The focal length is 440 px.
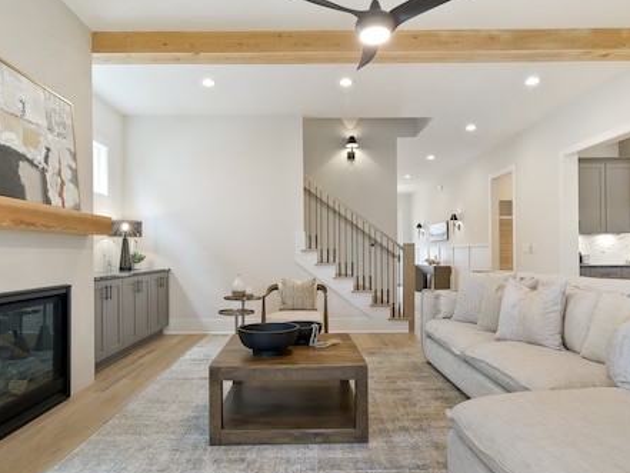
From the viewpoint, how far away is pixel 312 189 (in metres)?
6.91

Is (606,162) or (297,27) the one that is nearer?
(297,27)

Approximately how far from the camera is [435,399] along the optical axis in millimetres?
3389

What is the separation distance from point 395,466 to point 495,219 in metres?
6.90

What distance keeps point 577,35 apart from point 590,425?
3587 mm

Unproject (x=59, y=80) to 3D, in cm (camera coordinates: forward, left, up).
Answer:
(336, 198, 120)

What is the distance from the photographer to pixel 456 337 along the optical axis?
3545 mm

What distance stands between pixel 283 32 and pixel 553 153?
414 centimetres

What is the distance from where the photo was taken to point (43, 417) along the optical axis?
117 inches

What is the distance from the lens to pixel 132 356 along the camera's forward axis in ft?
15.8

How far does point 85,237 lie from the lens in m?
3.69

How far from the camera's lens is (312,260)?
6.19 meters

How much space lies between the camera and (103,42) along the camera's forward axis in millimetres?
3860

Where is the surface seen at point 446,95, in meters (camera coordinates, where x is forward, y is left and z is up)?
(5.48, -1.58, 1.71)

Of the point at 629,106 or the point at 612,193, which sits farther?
the point at 612,193

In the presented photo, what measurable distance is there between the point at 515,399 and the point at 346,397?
1394mm

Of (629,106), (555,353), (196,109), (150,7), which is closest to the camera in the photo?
(555,353)

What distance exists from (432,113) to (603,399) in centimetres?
486

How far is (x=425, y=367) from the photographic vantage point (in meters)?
4.31

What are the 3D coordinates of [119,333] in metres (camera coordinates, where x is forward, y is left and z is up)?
(4.56, 2.09, -1.04)

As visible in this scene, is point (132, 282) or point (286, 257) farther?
point (286, 257)

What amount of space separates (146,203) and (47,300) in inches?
122

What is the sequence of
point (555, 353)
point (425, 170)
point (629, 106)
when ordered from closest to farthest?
point (555, 353) → point (629, 106) → point (425, 170)
